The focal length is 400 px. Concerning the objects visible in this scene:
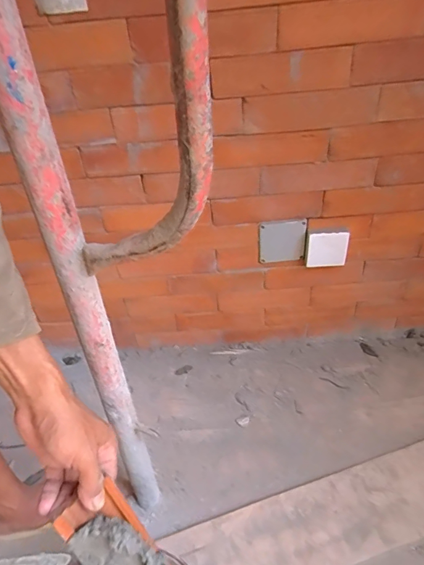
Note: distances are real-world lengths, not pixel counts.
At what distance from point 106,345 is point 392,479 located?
62.7 centimetres

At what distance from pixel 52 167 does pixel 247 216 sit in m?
0.523

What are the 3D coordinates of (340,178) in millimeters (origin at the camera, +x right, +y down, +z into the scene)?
(252, -202, 806)

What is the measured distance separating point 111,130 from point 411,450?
86.7 cm

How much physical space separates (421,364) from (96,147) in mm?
897

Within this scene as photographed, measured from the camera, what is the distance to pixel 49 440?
0.348m

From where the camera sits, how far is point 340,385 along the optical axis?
3.173 feet

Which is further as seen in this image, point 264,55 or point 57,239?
point 264,55

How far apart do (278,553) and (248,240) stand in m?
0.613

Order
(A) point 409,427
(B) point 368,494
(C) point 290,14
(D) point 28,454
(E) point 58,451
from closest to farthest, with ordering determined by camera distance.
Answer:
(E) point 58,451 → (C) point 290,14 → (B) point 368,494 → (A) point 409,427 → (D) point 28,454

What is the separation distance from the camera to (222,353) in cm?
106.6

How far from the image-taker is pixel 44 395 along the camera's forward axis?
1.165 ft

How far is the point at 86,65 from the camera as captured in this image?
0.690 metres

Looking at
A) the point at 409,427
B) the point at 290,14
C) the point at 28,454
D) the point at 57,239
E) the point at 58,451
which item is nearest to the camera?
the point at 58,451

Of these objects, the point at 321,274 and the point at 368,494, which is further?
the point at 321,274

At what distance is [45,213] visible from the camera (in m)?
0.414

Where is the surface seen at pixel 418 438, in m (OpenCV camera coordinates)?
(0.442, 0.334, 0.845)

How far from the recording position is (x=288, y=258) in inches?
36.58

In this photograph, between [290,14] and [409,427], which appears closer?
[290,14]

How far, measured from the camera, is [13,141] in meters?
0.376

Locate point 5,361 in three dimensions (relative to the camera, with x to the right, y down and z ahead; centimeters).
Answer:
(-18.2, 7.1, 35.5)

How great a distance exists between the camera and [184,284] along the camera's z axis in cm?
97.2

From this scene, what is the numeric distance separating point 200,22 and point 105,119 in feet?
1.730
